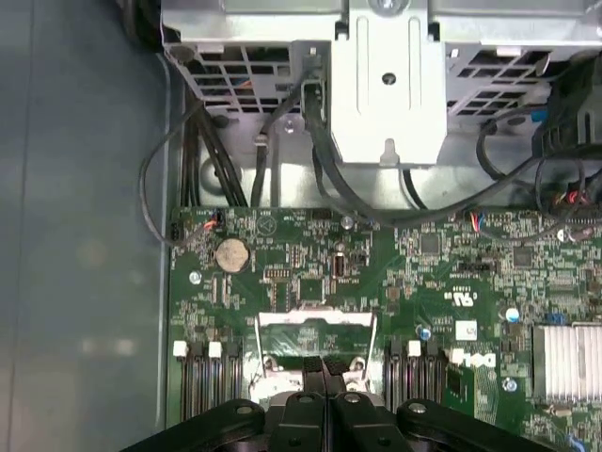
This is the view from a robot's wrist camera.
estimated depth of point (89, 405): 15.1 cm.
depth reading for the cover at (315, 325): 23.1 cm.
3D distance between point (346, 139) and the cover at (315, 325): 12.3 cm.
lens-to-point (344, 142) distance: 15.4 cm.
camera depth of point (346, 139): 15.4 cm.
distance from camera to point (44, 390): 12.4 cm.
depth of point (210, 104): 23.1 cm.
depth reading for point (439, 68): 15.6 cm.
